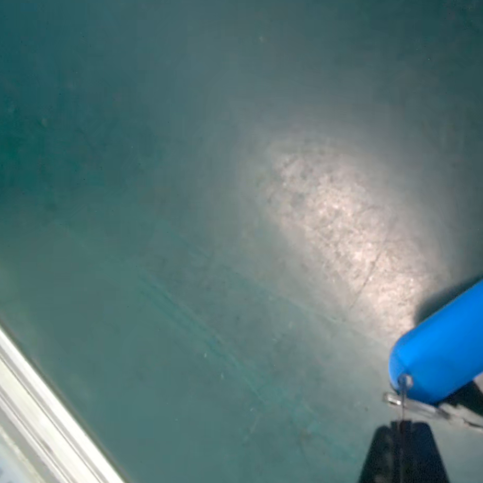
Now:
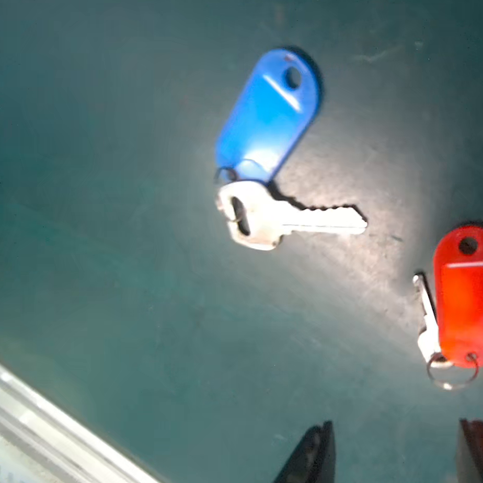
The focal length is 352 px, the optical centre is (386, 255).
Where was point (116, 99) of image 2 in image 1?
[304, 225]
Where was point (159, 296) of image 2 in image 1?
[267, 404]
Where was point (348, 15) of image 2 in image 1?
out of view
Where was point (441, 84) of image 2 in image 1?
out of view
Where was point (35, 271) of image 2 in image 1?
[132, 328]
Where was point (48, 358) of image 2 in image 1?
[108, 404]
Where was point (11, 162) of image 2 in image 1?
[153, 229]
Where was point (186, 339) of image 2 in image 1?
[279, 451]
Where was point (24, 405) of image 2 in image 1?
[58, 431]
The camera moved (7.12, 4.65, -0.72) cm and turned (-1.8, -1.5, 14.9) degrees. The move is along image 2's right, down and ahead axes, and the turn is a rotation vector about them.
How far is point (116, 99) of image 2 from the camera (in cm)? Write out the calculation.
Match in image 1: (304, 225)
Lens distortion: small, but non-square pixels can throw off triangulation
Estimated depth ≈ 12.7 cm
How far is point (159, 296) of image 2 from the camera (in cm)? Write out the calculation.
Match in image 1: (267, 404)
Lens distortion: small, but non-square pixels can throw off triangulation
Estimated depth ≈ 15.7 cm
